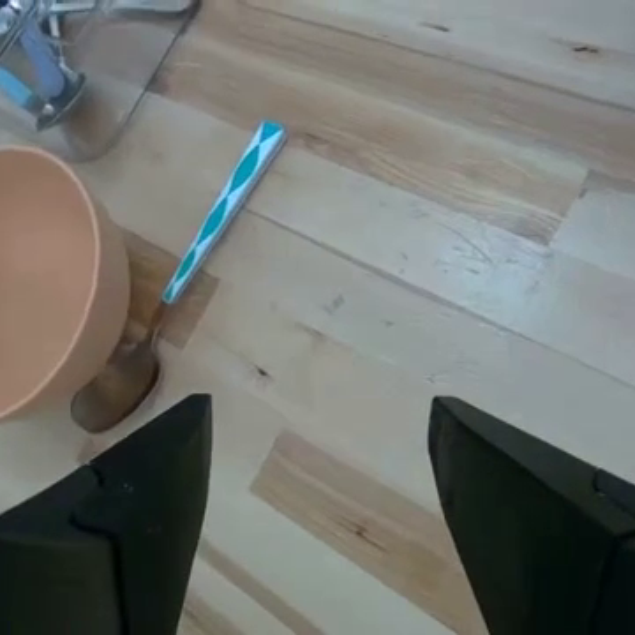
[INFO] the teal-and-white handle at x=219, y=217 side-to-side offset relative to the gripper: left by 4.0cm
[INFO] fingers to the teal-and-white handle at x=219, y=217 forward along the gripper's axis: 22.9cm
